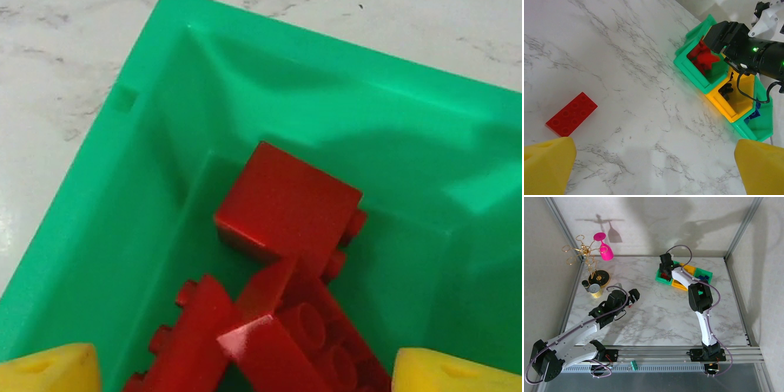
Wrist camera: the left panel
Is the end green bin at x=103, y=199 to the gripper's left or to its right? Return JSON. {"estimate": "left"}
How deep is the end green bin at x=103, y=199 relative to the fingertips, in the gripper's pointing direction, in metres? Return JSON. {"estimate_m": 0.028}
